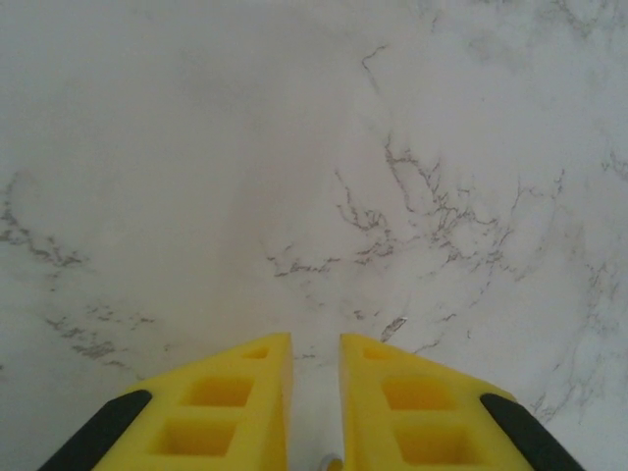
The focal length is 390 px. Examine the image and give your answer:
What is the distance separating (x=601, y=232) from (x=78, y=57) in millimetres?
304

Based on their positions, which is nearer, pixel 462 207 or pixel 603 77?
pixel 462 207

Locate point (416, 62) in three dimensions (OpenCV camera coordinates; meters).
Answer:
(0.037, -0.061, 0.135)

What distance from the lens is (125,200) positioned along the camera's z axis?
79mm

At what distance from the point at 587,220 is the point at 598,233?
0.073 feet

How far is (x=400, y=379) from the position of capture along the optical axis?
7.0 centimetres

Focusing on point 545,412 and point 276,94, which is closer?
point 276,94

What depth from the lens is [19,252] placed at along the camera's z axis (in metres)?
0.07

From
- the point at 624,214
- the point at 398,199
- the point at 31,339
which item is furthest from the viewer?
the point at 624,214

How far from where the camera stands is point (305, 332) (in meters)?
0.11

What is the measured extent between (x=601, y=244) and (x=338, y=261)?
0.768 ft

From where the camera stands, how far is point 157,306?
0.273 ft

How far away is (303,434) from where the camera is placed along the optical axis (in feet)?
0.35

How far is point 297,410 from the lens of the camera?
106mm

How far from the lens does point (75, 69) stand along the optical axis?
0.07m

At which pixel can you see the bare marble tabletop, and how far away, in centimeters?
(196, 147), 8.8 centimeters

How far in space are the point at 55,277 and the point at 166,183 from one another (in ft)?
0.09

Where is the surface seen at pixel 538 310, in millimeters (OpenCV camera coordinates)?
(117, 40, 198)
